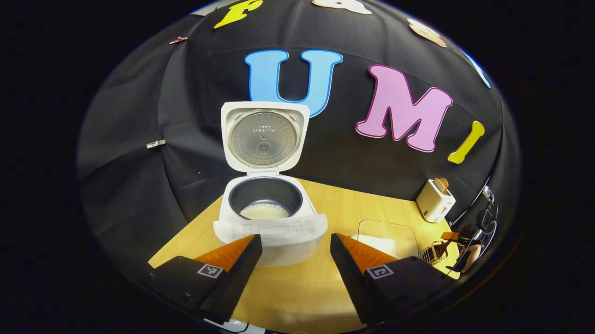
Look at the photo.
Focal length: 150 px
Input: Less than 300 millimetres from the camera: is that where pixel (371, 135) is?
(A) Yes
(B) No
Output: B
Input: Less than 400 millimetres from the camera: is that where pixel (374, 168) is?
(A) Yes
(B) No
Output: B
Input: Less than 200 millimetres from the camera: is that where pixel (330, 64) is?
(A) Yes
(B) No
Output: B
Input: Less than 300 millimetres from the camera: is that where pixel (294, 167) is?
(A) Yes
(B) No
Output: B
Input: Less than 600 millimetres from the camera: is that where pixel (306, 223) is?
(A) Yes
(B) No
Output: A
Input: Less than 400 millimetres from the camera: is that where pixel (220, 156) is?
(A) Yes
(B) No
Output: B
